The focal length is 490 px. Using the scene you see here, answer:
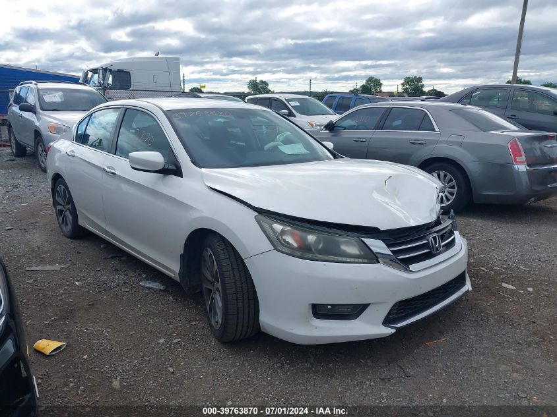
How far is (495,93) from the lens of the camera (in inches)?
393

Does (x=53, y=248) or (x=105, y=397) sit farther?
(x=53, y=248)

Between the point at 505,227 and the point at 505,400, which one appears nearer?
the point at 505,400

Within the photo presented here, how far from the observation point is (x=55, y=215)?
636 centimetres

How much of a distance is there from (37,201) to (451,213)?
6.44m

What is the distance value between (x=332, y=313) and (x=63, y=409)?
62.6 inches

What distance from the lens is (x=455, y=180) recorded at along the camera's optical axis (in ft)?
22.2

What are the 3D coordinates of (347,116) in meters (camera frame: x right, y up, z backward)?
(1.19, 1.60, -8.56)

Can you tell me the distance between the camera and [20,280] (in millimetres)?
4463

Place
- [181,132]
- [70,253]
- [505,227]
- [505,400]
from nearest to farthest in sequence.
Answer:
[505,400]
[181,132]
[70,253]
[505,227]

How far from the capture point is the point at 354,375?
2985 mm

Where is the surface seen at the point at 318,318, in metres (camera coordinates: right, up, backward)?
(0.23, -0.65, -2.90)

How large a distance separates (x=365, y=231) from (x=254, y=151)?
4.71ft

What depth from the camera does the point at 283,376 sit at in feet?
9.82

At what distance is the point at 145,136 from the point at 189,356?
1945 mm

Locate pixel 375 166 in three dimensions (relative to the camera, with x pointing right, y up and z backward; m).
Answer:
(0.75, 0.33, -3.81)

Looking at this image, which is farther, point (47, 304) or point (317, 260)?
point (47, 304)

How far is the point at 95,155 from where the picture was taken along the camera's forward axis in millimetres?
4776

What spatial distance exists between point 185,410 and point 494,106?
9310 mm

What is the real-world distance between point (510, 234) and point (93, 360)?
15.8 feet

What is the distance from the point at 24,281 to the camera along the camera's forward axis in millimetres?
4440

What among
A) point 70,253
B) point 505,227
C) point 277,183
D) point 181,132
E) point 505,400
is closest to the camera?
point 505,400

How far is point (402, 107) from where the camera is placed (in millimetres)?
7806
